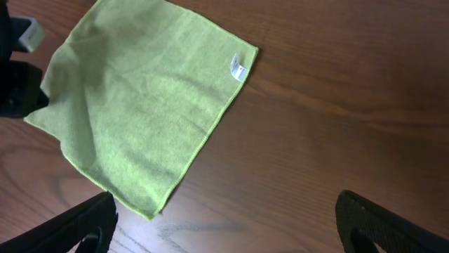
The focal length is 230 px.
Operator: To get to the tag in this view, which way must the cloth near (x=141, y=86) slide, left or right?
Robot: right
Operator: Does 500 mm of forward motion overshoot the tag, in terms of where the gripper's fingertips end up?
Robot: yes
